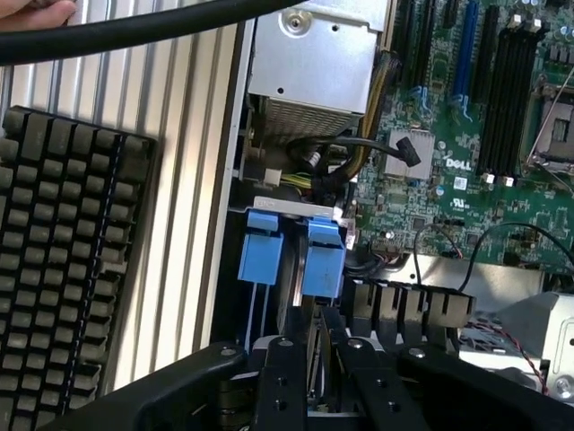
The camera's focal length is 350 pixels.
The surface at x=553, y=16 lies at a distance from the surface at x=132, y=308 of about 50.4 cm.
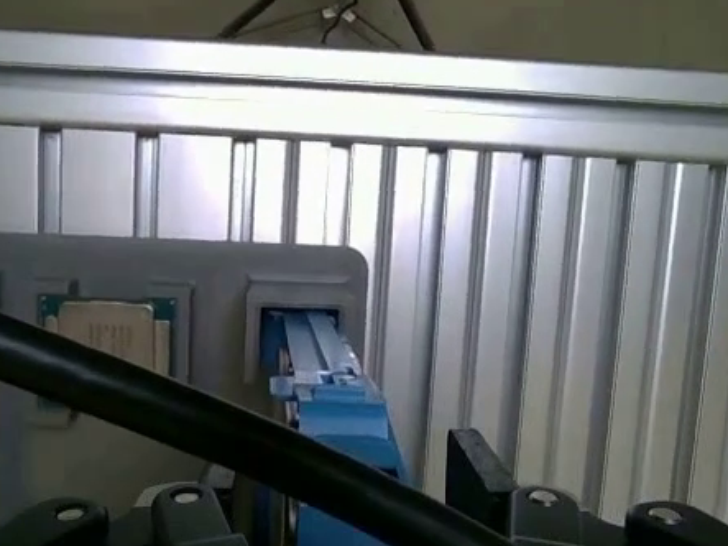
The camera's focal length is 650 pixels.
The surface at x=699, y=224 lies at a distance from the surface at x=434, y=273 of about 11.7 cm.
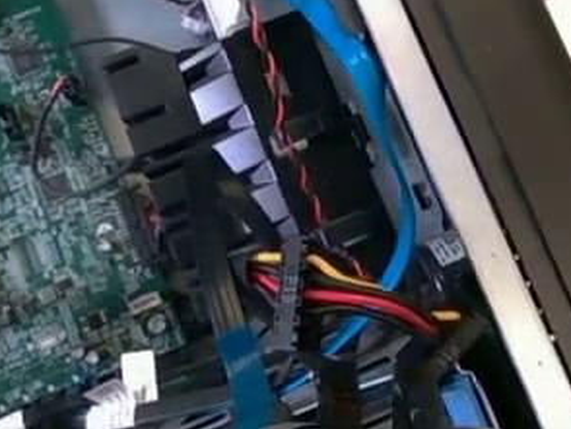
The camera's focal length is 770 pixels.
The surface at x=401, y=185 lies at a distance from the surface at x=564, y=373 of about 6.8 cm.
